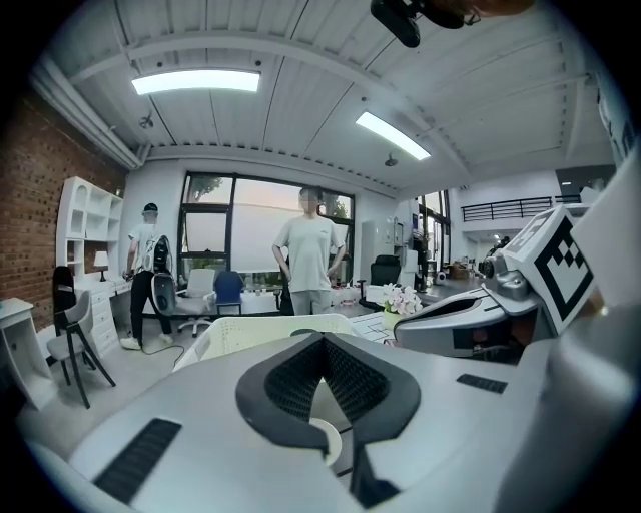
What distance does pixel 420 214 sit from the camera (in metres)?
4.337

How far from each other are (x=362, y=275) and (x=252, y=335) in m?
2.993

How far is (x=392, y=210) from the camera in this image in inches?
144.38

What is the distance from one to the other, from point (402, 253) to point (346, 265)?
1.309 meters

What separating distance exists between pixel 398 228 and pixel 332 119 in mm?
2506

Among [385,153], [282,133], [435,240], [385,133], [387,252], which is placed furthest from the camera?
[435,240]

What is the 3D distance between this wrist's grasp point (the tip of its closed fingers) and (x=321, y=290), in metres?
1.241

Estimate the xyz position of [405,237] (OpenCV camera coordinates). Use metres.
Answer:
(1.977, -0.490, 3.243)

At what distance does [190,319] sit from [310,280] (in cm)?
203.6

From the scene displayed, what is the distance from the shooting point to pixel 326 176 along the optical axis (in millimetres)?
2751

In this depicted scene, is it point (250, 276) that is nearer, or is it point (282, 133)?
point (282, 133)

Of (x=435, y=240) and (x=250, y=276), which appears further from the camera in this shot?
(x=435, y=240)

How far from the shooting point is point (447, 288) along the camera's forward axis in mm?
3562

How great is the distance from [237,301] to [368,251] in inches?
98.85

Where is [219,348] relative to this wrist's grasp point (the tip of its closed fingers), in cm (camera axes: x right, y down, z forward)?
(-26.3, 17.4, 20.2)

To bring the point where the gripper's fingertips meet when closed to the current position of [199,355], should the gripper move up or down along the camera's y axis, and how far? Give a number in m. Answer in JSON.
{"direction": "down", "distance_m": 0.133}

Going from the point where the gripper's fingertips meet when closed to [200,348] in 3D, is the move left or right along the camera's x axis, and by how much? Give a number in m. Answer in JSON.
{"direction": "left", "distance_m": 0.245}

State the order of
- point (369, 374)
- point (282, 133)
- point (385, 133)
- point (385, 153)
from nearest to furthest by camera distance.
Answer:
point (369, 374)
point (385, 133)
point (282, 133)
point (385, 153)

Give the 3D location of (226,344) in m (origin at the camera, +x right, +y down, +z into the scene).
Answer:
(-0.258, 0.236, 0.349)

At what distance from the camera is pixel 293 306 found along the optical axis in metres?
1.404

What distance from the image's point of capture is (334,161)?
257.5 centimetres

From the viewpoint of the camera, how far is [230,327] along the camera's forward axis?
1.187ft

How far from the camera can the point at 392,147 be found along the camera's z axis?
6.535 feet

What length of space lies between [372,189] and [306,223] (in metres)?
2.621

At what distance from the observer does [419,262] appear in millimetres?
3544

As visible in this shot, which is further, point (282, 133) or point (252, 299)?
point (252, 299)

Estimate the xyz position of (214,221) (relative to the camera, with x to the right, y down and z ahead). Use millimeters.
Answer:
(-1862, -657, 2332)
